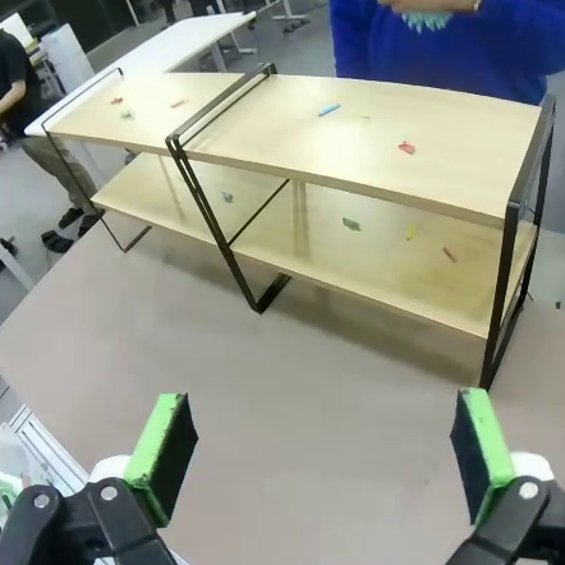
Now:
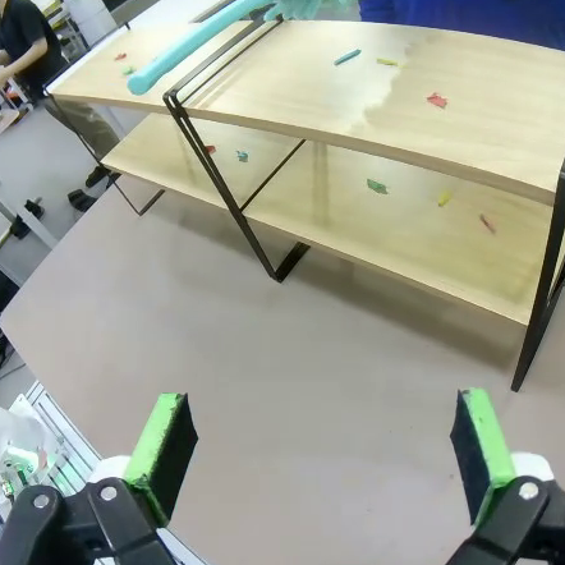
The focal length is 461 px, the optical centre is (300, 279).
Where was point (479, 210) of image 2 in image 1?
[443, 243]
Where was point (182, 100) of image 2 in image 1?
[183, 143]
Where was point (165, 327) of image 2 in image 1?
[152, 356]
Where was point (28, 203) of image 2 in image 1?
[2, 241]
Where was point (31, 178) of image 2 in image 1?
[5, 216]
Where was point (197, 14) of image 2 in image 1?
[177, 61]
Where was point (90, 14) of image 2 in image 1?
[66, 56]
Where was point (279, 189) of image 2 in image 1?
[262, 227]
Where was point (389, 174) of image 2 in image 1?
[362, 213]
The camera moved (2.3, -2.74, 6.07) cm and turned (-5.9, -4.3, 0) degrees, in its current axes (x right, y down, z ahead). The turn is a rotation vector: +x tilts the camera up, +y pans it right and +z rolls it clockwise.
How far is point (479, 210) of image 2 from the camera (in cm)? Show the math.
In image 1: (443, 243)
Lens distortion: too large to triangulate
Depth ≈ 49.0 cm
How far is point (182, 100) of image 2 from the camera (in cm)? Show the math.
In image 1: (183, 143)
Lens distortion: too large to triangulate
Depth ≈ 46.9 cm
